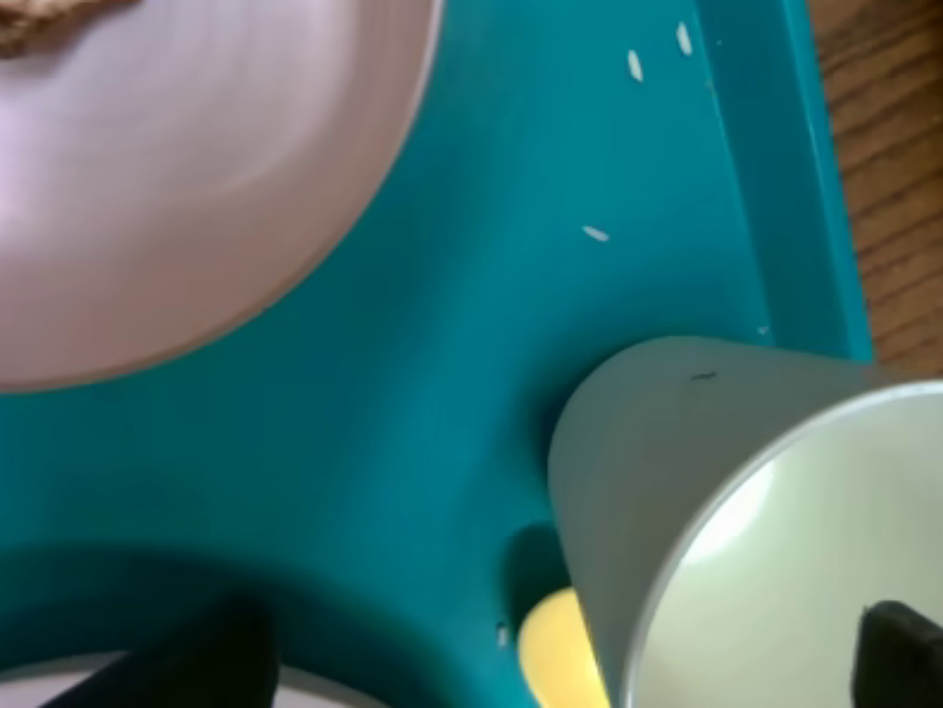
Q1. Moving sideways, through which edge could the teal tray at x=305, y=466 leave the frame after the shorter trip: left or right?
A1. left

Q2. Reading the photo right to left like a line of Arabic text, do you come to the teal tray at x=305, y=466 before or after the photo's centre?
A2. after

